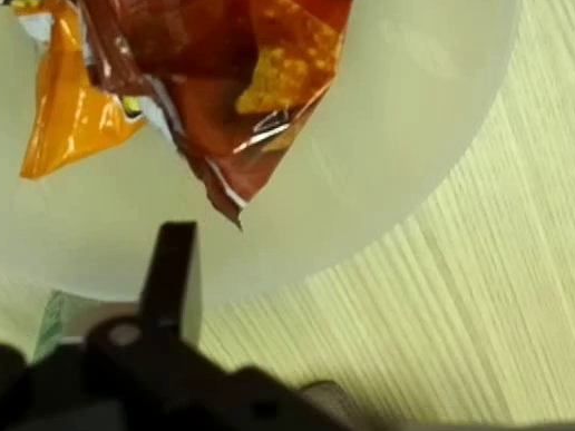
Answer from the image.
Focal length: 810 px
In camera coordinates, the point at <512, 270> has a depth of 15.7 inches.
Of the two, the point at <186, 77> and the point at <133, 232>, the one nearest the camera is the point at <186, 77>.
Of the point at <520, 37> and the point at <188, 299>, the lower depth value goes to the point at <188, 299>.
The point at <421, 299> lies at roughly 15.7 inches from the camera.
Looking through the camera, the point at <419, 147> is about 10.8 inches away.
